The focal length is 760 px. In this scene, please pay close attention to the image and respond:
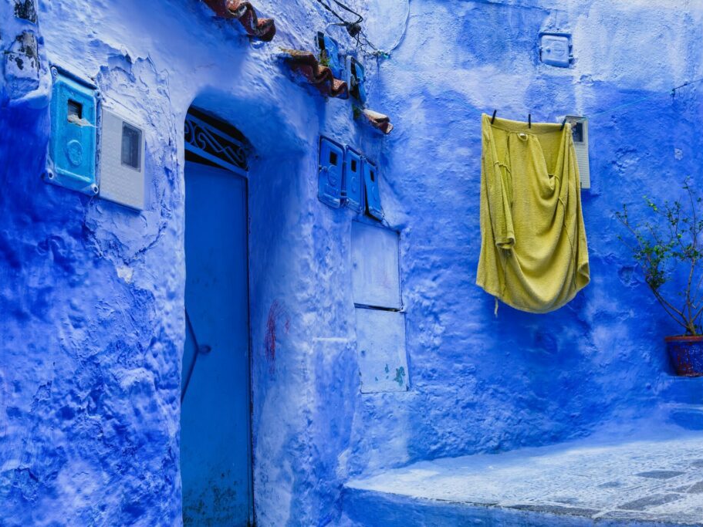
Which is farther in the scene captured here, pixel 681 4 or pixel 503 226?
pixel 681 4

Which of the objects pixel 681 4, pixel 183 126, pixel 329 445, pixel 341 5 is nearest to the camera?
pixel 183 126

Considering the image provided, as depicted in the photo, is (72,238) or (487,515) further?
(487,515)

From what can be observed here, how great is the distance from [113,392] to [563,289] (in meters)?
3.63

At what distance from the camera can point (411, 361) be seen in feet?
17.0

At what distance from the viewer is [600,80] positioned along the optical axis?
619cm

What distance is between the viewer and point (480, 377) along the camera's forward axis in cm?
536

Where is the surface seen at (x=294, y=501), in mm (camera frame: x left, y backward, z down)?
(300, -3981, 1249)

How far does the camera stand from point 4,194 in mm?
2418

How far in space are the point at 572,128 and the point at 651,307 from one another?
156 cm

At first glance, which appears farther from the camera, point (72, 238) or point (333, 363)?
point (333, 363)

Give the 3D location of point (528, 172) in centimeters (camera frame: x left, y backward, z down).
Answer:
(-131, -559, -67)

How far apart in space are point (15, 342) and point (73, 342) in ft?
0.80

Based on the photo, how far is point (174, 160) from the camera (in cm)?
327

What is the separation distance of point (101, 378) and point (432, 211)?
324 cm

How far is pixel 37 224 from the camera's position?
8.30 feet

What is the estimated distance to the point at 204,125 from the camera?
402cm

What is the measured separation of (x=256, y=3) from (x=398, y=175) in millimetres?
1807

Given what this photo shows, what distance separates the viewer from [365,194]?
500cm

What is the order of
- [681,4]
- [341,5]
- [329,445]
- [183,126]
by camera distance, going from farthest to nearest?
[681,4] > [341,5] > [329,445] > [183,126]

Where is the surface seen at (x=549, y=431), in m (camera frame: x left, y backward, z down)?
(-1.45, -5.51, 1.23)

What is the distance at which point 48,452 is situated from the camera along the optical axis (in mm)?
2479

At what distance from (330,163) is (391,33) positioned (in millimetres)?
1582
